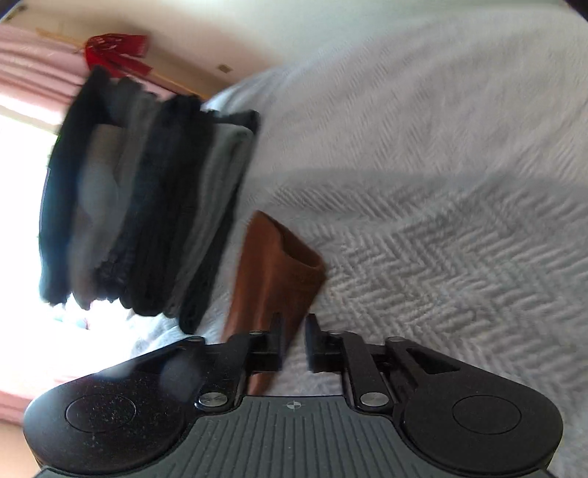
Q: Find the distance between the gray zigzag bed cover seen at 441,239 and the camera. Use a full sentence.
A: The gray zigzag bed cover seen at 441,239 has a depth from the camera of 15.3 centimetres.
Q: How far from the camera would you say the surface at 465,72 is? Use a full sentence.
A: The image puts the surface at 465,72 at a depth of 15.2 centimetres.
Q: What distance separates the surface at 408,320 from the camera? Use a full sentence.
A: From the viewpoint of this photo, the surface at 408,320 is 15.5 centimetres away.
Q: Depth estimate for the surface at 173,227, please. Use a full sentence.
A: Looking through the camera, the surface at 173,227 is about 29.0 centimetres away.
